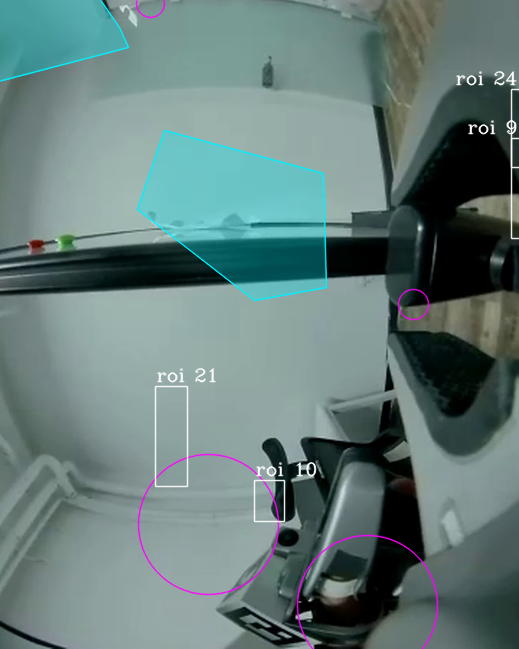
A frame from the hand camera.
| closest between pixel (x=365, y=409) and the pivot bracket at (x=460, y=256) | pivot bracket at (x=460, y=256) |
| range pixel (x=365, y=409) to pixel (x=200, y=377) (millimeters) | 1045 |
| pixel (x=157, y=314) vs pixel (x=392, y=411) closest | pixel (x=157, y=314) |
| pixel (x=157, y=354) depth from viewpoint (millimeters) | 1177 |
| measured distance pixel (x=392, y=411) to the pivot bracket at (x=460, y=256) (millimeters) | 1637 |
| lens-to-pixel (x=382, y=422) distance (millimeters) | 1375 |
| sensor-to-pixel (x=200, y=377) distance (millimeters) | 1221 |
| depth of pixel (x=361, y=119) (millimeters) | 855 |
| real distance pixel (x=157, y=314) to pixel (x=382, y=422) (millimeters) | 1588 |
